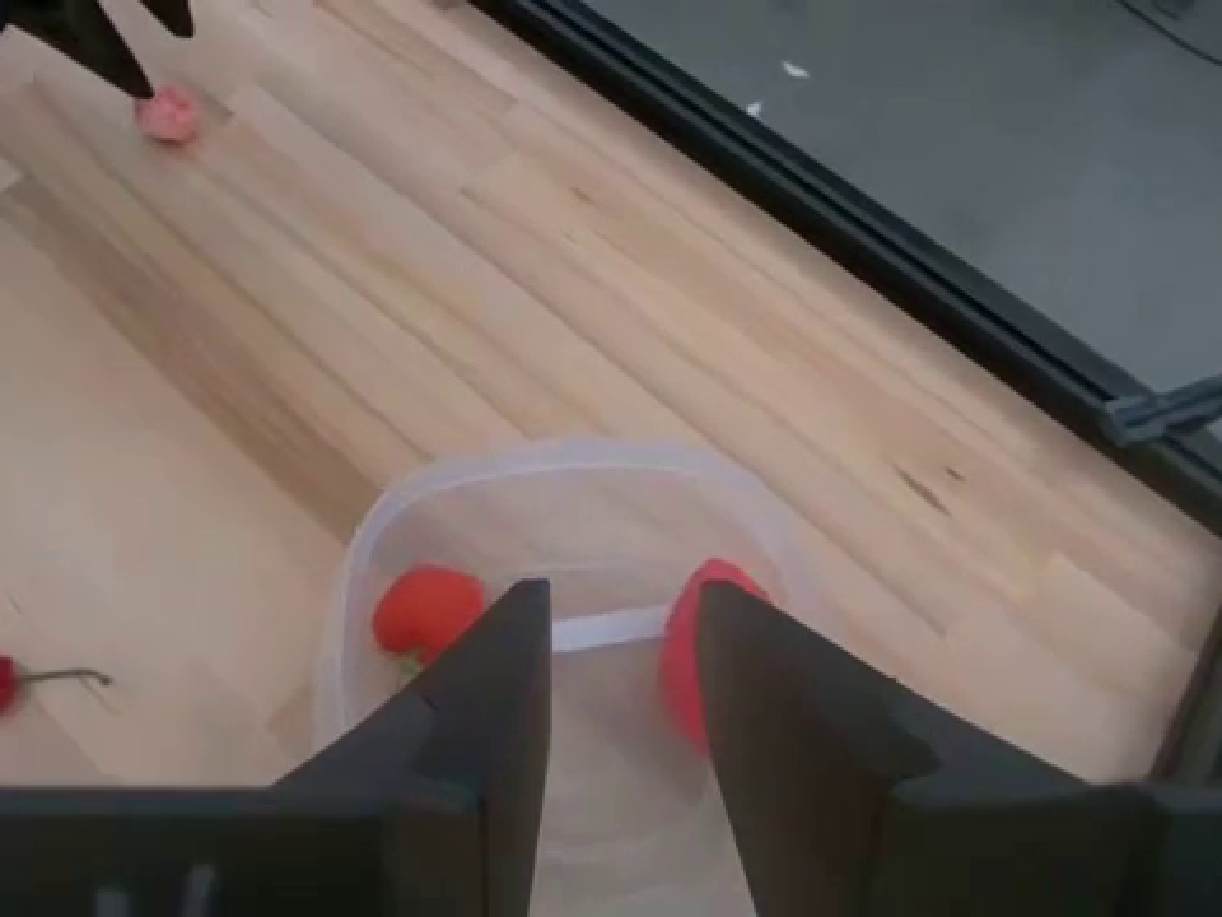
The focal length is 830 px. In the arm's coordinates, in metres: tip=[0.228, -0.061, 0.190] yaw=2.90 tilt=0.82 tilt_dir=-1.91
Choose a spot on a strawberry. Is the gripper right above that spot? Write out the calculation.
Strawberry: pixel (428, 607)
Where the gripper would land: (528, 773)
Offset right in the picture ≈ -0.038 m
Offset up in the picture ≈ 0.050 m
Picture right, in the arm's axes = (cos(yaw), sin(yaw)) = (cos(2.90), sin(2.90)) = (-0.971, 0.239)
Picture up, in the arm's axes = (-sin(yaw), cos(yaw)) = (-0.239, -0.971)
Move = offset right × picture right + offset up × picture up = -0.038 × (-0.971, 0.239) + 0.050 × (-0.239, -0.971) = (0.025, -0.058) m
New position = tip + move = (0.228, -0.061) + (0.025, -0.058) = (0.253, -0.119) m
Distance to move = √(0.025² + (-0.058)²) = 0.063 m
Lined up (within 0.02 m)? 0.063 ≥ 0.02, so no
